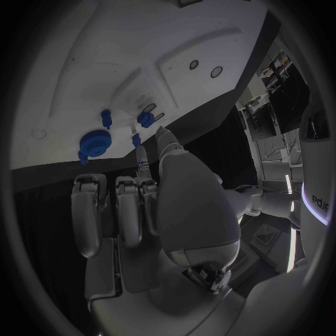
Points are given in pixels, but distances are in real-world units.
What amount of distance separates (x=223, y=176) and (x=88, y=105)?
1.38 meters

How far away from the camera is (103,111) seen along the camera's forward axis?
10.4cm

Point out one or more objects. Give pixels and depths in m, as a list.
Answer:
- blue knob [94, 143]: 0.132 m

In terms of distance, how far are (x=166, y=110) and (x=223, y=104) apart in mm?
227

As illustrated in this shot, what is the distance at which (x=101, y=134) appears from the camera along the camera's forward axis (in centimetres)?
13.2

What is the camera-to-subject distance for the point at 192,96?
0.16 metres

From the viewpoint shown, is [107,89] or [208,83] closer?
[107,89]

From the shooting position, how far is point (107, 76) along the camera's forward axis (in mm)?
67

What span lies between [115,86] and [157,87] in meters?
0.06

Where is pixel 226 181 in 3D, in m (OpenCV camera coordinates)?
(0.822, 0.154, 1.114)

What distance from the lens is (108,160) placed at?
0.28 meters

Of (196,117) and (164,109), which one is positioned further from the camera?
(196,117)

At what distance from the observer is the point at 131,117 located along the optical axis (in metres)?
0.15

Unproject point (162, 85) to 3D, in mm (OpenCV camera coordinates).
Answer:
(-4, -90, 111)

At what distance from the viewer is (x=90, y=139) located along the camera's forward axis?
12.0 centimetres

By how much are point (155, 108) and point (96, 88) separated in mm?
96

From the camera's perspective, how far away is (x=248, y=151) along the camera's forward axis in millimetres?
977

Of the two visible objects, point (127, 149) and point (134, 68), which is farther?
point (127, 149)
